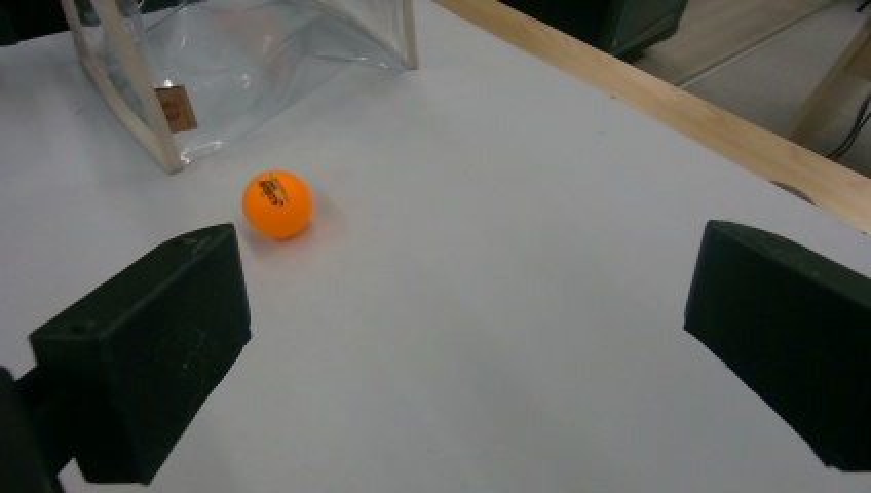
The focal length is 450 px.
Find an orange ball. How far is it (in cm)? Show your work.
Position in the image: (276, 196)
Edge pixels: (243, 204), (311, 204)
Apparent size = 311 - 243 = 68 px
Physical size ≈ 3.7 cm
Distance from the camera = focal length × physical size / apparent size = 450 × 3.7 / 68 = 24.5 cm
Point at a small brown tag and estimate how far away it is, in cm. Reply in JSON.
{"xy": [179, 116], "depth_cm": 29.3}
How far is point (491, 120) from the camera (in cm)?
36.1
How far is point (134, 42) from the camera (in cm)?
25.8
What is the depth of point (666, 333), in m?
0.241
